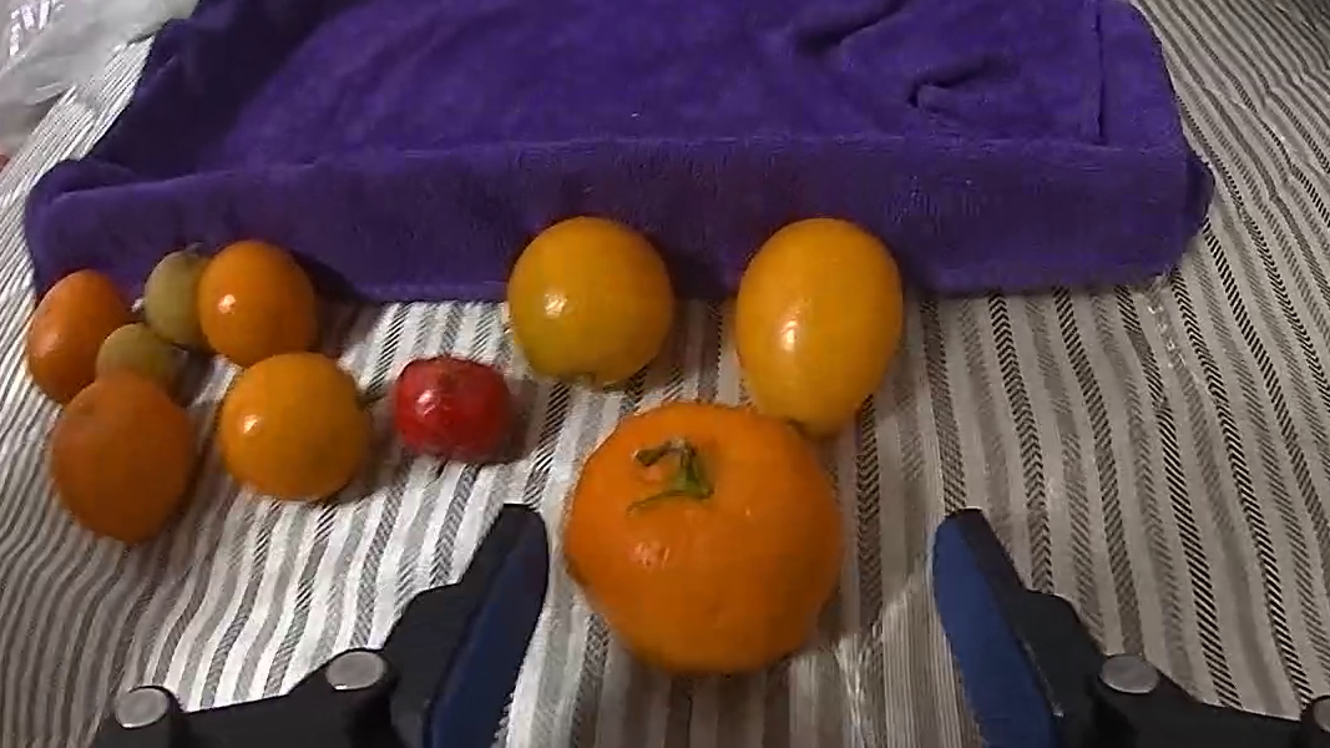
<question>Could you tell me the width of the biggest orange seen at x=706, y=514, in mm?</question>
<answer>around 41 mm</answer>
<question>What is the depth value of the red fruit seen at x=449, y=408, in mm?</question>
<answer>around 139 mm</answer>
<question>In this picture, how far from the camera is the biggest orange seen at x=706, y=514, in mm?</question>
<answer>around 103 mm</answer>
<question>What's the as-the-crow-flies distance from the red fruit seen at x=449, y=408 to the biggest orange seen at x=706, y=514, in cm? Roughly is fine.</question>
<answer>around 6 cm</answer>
